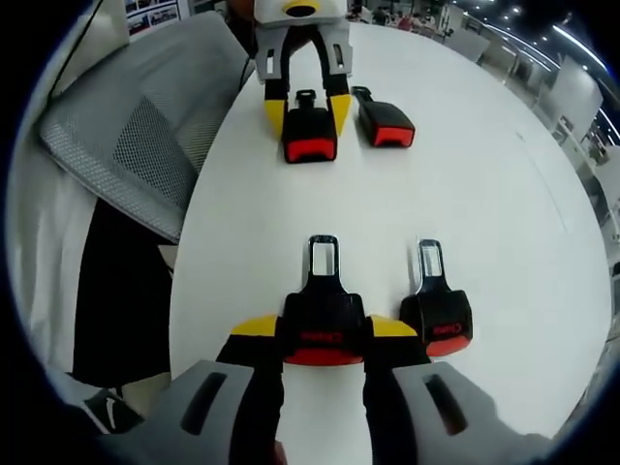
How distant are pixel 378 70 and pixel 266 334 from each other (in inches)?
19.76

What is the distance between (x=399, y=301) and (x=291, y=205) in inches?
4.85

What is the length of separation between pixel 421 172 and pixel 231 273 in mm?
224

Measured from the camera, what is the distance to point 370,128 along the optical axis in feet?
0.641

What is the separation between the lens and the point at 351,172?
0.668ft

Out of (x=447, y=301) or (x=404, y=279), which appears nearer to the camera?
(x=447, y=301)

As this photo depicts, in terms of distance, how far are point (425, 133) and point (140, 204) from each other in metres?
0.354

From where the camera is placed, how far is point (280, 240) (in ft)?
0.546

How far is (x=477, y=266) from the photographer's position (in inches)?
6.16

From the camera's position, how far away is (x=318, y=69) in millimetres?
321

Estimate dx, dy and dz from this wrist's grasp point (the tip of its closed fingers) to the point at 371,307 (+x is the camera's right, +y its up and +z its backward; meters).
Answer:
(0.038, 0.006, -0.017)

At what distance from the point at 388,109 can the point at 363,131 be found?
0.151 feet

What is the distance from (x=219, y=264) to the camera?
15.5cm

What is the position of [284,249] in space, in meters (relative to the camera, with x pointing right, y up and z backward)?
(-0.025, -0.013, -0.163)

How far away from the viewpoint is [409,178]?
20.3 cm

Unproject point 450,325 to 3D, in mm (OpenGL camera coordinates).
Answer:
(92, -63, -106)

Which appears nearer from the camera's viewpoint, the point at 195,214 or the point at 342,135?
the point at 195,214

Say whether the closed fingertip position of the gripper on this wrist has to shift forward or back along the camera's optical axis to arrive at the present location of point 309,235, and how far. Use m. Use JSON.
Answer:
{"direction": "forward", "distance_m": 0.044}

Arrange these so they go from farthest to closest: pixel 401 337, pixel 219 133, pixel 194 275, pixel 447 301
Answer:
pixel 219 133 > pixel 194 275 > pixel 447 301 > pixel 401 337

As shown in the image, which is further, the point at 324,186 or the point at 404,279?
the point at 324,186

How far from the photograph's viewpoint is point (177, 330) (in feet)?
0.416

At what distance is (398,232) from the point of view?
0.565 feet

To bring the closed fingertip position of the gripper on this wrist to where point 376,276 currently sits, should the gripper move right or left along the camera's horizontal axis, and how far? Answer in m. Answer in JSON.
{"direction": "right", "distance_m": 0.044}

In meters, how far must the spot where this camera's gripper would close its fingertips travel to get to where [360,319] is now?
0.027

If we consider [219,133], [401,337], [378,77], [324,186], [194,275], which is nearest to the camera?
[401,337]

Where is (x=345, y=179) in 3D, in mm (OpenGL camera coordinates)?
(30, 53, -199)

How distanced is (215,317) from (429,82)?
555mm
